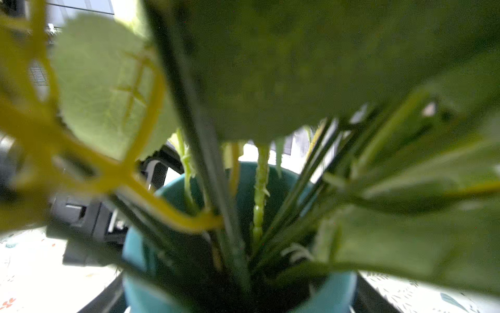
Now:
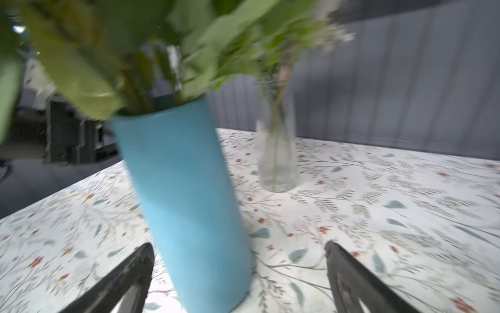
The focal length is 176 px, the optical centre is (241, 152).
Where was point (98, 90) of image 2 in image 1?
moved
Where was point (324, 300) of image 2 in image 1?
out of view
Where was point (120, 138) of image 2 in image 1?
moved
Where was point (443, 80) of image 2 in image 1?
out of view
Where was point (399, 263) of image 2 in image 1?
out of view
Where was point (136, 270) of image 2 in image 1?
on the gripper
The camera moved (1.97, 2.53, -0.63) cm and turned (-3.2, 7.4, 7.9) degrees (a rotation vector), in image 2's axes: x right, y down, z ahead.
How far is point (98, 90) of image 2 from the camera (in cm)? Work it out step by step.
Same point in image 1: it moved, so can't triangulate
Depth by eye ~ 9.3 cm
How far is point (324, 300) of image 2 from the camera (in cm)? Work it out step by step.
Same point in image 1: out of view, so can't triangulate
Depth by eye ~ 19.4 cm
